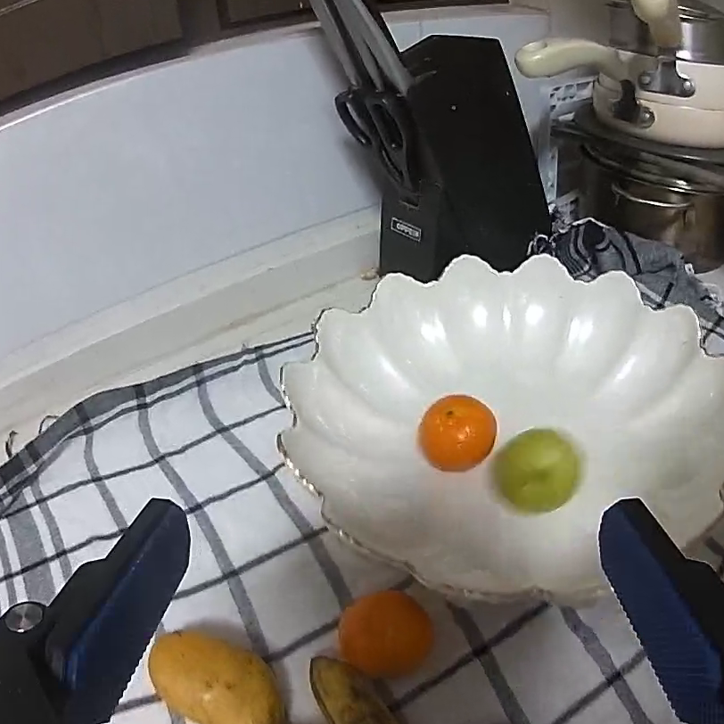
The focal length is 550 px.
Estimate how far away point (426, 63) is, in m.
0.402
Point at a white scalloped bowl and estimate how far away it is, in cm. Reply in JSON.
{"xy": [580, 328], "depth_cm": 40.8}
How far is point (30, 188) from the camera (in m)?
0.359
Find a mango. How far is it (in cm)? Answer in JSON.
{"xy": [216, 686], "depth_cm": 21.5}
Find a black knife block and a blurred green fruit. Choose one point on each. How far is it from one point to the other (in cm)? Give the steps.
Black knife block: at (455, 150), depth: about 42.2 cm
Blurred green fruit: at (537, 471), depth: about 29.8 cm
Difference across the image: about 23.3 cm
Depth difference = 42.2 - 29.8 = 12.4 cm
Distance = sqrt(difference across the image^2 + depth difference^2) = sqrt(23.3^2 + 12.4^2) = 26.4 cm
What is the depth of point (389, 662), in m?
0.231
